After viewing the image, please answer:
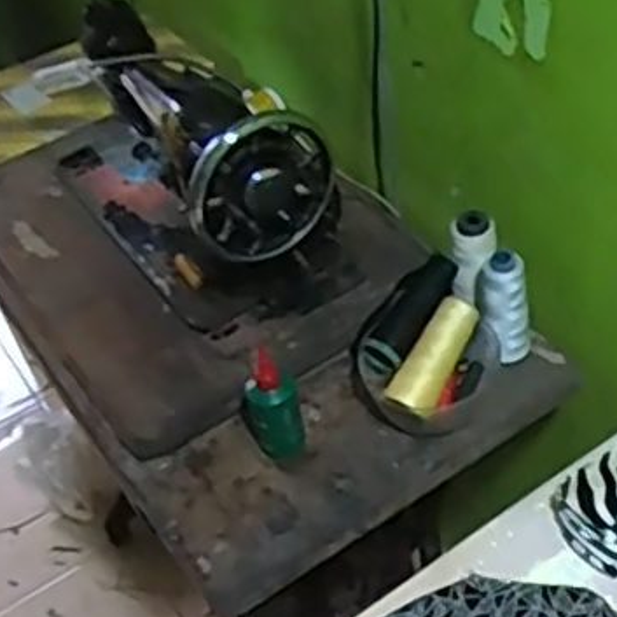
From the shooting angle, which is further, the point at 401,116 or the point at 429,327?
the point at 401,116

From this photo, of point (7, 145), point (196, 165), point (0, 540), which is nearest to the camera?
point (196, 165)

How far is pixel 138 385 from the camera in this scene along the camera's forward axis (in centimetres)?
98.4

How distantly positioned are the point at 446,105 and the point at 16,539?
1.163m

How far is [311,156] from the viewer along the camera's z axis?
0.923m

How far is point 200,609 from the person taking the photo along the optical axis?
5.277ft

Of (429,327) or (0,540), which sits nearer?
(429,327)

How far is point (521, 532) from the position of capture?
796 millimetres

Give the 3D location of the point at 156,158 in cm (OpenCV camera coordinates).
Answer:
(-16.9, -16.8, 118.3)

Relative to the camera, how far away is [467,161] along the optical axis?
102.2 cm

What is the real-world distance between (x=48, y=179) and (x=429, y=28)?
1.655 ft

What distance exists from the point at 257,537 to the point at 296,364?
0.632ft

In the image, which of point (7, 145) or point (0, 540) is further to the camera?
point (0, 540)

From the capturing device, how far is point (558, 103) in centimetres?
86.4

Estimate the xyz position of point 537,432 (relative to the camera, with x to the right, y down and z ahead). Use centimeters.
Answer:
(26.8, 14.5, 117.8)

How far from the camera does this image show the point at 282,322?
3.271 feet

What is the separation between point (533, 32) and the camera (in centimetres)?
83.0

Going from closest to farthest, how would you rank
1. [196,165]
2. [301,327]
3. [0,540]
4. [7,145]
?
[196,165] < [301,327] < [7,145] < [0,540]

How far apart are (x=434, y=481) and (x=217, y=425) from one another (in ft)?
0.662

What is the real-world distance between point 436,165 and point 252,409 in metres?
0.353

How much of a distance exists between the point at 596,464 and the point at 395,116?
45.4 cm

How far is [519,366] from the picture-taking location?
0.918 meters

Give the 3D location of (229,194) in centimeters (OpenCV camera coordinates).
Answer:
(-6.7, -9.8, 90.5)
